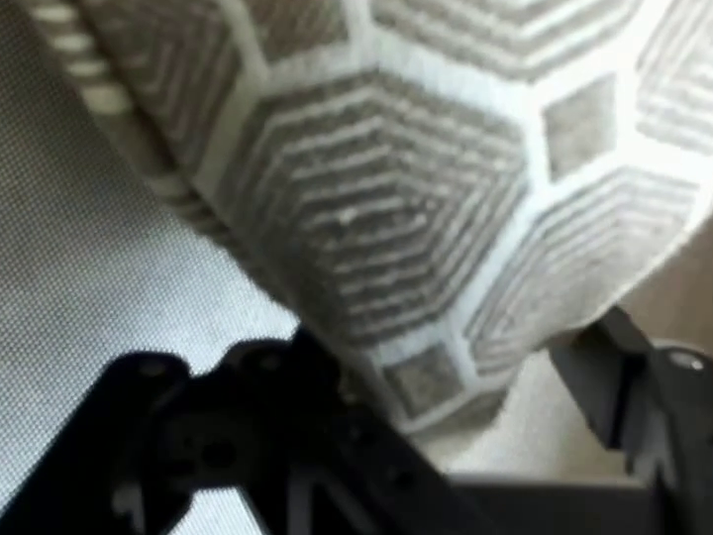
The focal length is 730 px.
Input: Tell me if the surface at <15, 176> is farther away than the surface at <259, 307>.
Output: Nope
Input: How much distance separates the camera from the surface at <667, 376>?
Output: 0.14 metres
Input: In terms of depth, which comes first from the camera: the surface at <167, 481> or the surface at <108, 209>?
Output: The surface at <167, 481>
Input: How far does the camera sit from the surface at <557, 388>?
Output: 0.31 metres
